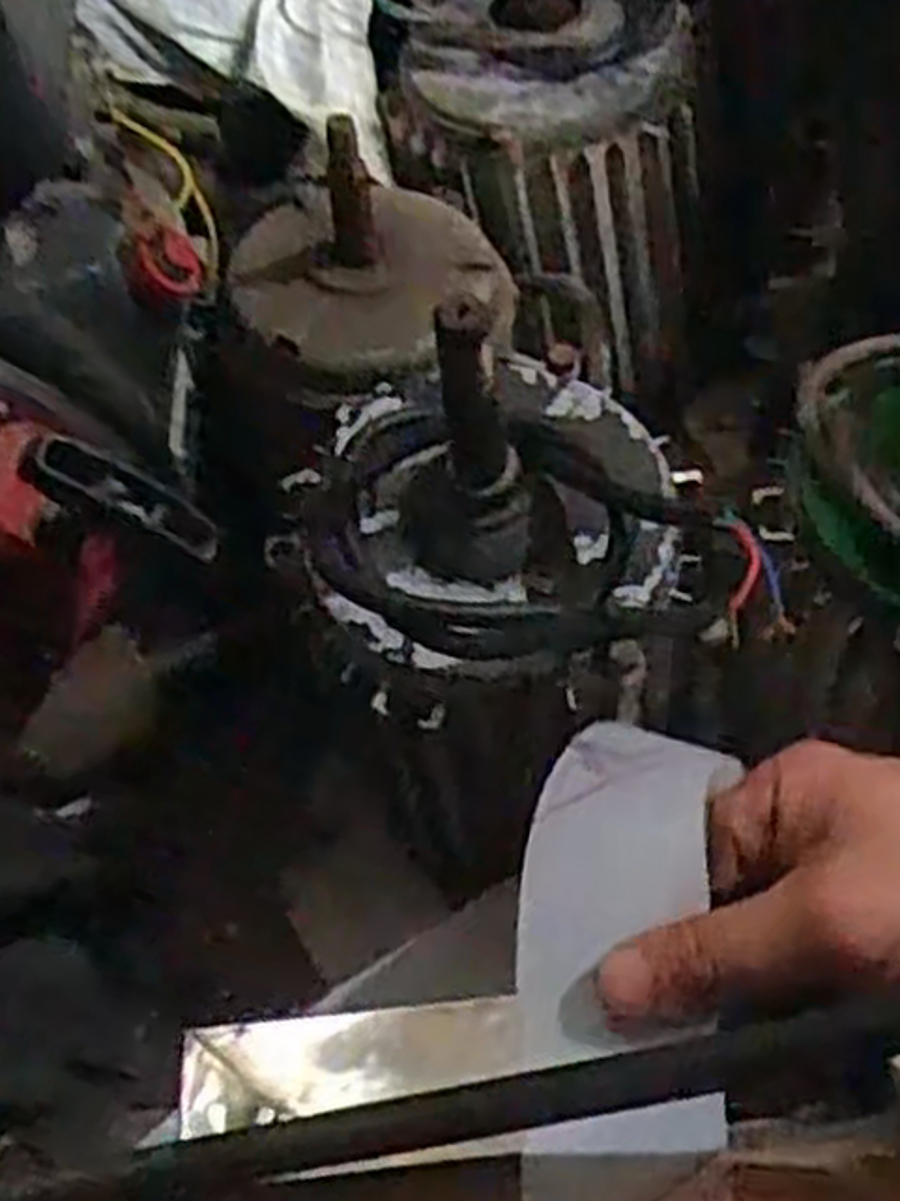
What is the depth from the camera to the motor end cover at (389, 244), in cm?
56.1
